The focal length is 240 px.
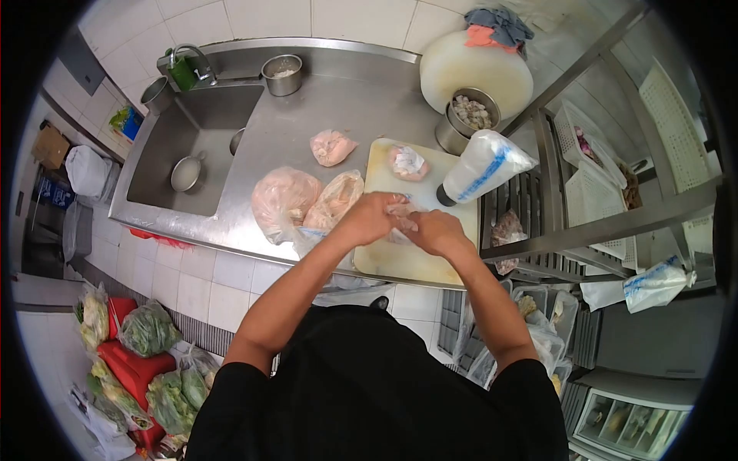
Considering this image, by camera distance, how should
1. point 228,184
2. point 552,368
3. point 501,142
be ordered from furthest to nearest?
point 552,368
point 228,184
point 501,142

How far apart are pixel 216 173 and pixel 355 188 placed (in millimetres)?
792

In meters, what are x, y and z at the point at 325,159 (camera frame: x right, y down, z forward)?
(-0.123, -0.213, 0.612)

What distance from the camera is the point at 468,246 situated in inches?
14.81

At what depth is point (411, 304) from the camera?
1473 millimetres

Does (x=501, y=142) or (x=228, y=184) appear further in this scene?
(x=228, y=184)

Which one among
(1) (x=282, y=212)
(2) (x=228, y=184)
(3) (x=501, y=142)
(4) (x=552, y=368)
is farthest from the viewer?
(4) (x=552, y=368)

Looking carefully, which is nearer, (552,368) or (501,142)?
(501,142)

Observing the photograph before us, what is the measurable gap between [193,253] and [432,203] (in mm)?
1555

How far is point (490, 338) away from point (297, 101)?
858 mm

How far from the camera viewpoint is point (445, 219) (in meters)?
0.407

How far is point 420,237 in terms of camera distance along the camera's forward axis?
412 mm

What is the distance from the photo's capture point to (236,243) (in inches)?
23.22

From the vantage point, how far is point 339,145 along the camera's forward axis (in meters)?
0.618

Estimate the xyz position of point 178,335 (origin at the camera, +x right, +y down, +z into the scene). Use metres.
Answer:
(-1.371, 0.695, 1.160)

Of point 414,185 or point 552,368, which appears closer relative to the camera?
point 414,185

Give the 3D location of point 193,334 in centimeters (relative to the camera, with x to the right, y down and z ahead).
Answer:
(-127.0, 68.8, 124.6)

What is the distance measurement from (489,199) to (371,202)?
69.7 centimetres

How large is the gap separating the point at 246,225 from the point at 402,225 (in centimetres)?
42.9

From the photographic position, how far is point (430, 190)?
65.2 cm

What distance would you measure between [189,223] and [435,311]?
1.449 m

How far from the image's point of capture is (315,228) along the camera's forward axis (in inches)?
22.73

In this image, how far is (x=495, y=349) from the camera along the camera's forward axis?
1.135ft
